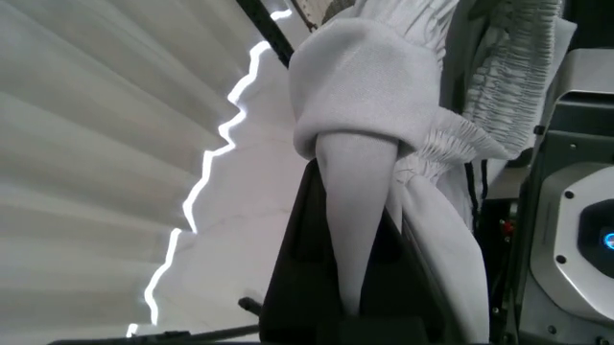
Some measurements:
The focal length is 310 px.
Prompt: Range to point column 270, row 121 (inches)?
Response: About 55.1 inches

Prompt: Is point column 132, row 85 nearer the camera than point column 280, row 166 is? (Y/N)
Response: Y

Prompt: Depth-wise, point column 533, row 311 or point column 86, row 179: which comes first?
Response: Point column 533, row 311

Prompt: What is the depth value of point column 84, row 286 (inches)?
Response: About 43.8 inches

Prompt: Say the depth of point column 198, row 179. (Unit: inches)
Response: About 56.0 inches

